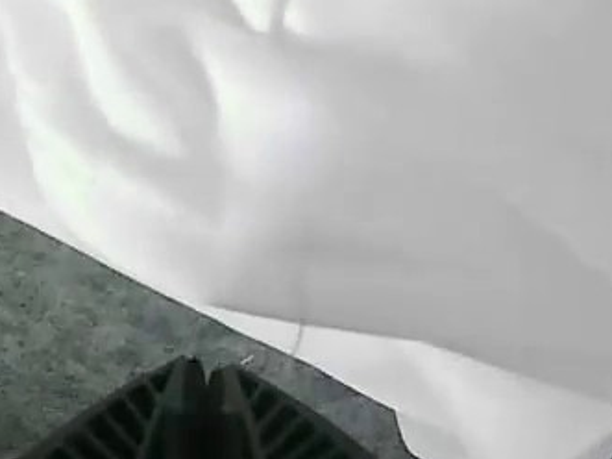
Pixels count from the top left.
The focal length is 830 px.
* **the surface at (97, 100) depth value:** 16 cm
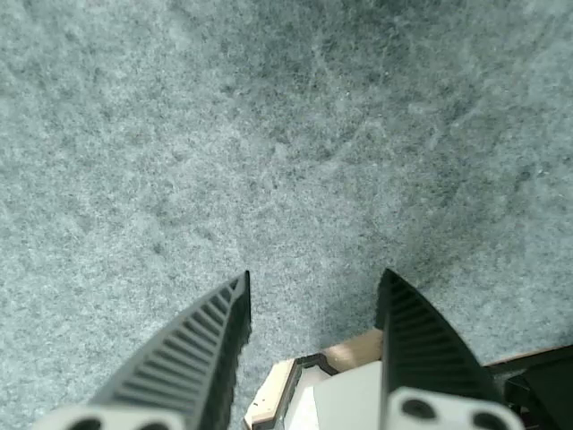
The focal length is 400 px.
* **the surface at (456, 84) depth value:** 17 cm
